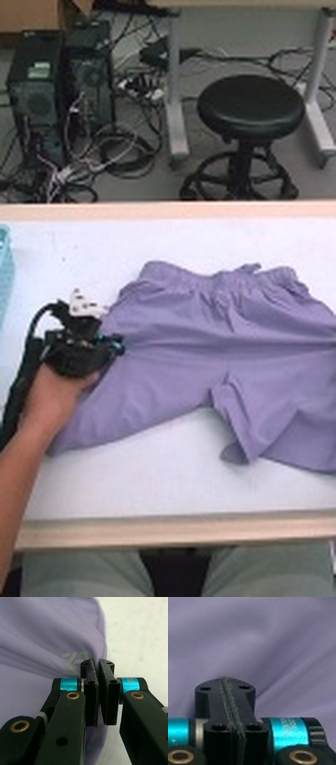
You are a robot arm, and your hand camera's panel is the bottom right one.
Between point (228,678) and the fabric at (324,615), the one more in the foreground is point (228,678).
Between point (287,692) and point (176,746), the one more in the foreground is point (176,746).
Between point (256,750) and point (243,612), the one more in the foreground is point (256,750).
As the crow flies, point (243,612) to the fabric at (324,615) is 4.0 centimeters.
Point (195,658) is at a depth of 12.9 centimeters.
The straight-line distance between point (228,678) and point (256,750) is 3.9 centimeters.
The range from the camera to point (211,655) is 13.2 centimeters.
